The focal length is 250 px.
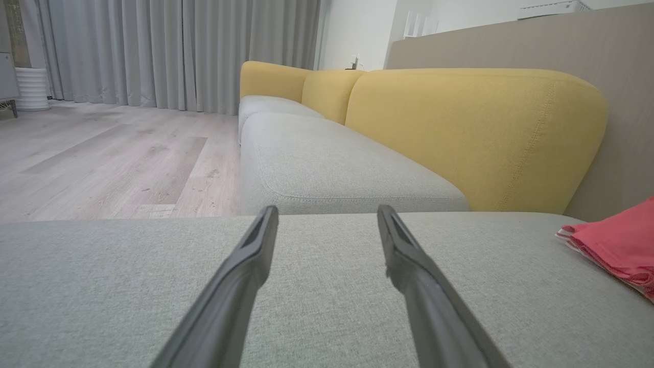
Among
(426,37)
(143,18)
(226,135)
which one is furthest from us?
(143,18)

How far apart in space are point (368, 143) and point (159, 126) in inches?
81.60

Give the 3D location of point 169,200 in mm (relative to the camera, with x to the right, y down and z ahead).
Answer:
(-665, 22, 1048)

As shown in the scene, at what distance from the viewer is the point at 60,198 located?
92.2 centimetres

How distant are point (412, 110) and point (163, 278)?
97.9 centimetres

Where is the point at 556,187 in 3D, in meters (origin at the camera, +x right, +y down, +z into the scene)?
(0.610, -0.019, 0.641)

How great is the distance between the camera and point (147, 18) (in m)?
2.61

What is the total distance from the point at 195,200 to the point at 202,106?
8.418ft

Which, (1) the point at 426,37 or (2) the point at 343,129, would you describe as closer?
(2) the point at 343,129

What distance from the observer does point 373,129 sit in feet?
4.04

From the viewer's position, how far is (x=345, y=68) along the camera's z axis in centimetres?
236.6

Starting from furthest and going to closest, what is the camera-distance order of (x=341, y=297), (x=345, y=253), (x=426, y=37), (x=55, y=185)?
(x=426, y=37)
(x=55, y=185)
(x=345, y=253)
(x=341, y=297)

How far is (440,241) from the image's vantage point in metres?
0.31

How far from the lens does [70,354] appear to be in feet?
0.44

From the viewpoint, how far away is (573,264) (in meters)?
0.30

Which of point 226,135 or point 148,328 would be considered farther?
point 226,135

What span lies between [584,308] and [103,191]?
1.44 metres

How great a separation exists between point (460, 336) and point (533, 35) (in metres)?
1.20

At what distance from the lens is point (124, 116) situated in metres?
2.35

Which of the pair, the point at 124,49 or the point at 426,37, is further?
the point at 124,49

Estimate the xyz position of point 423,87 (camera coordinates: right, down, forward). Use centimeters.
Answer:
(35.8, -39.7, 91.4)

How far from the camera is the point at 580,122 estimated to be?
0.57 meters

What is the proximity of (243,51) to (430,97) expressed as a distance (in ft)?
9.69
